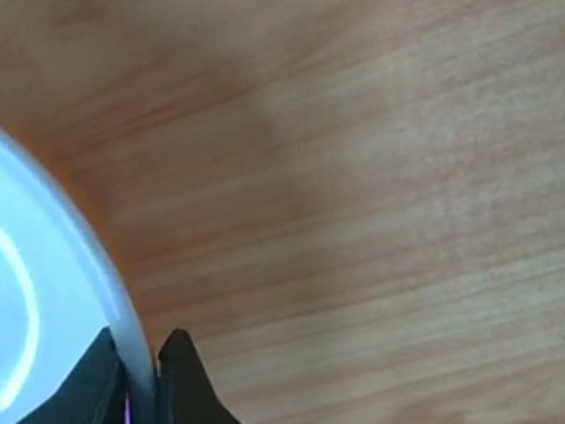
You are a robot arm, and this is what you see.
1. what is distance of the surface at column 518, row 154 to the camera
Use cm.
17.0 cm
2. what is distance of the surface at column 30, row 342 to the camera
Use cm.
16.6 cm
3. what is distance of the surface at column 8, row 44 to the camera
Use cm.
16.9 cm
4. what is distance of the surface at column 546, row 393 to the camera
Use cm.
18.1 cm
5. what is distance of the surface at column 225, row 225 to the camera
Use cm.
17.6 cm
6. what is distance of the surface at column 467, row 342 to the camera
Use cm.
17.9 cm
